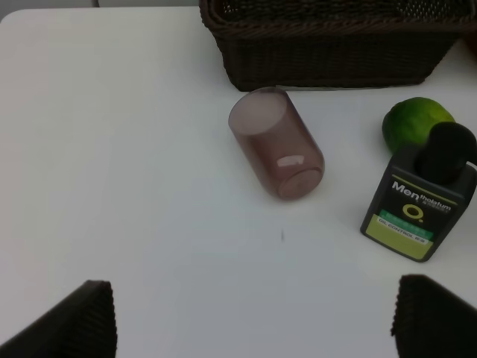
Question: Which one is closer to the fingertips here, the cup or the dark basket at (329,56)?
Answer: the cup

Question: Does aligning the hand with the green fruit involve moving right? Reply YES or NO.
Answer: YES

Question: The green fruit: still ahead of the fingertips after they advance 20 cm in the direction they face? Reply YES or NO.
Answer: YES

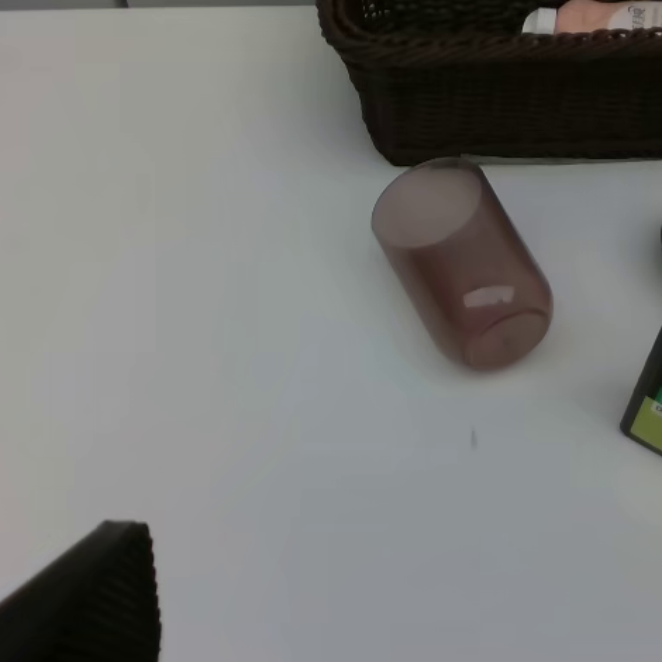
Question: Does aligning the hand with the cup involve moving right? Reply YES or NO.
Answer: YES

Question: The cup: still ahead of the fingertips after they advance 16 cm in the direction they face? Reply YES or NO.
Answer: YES

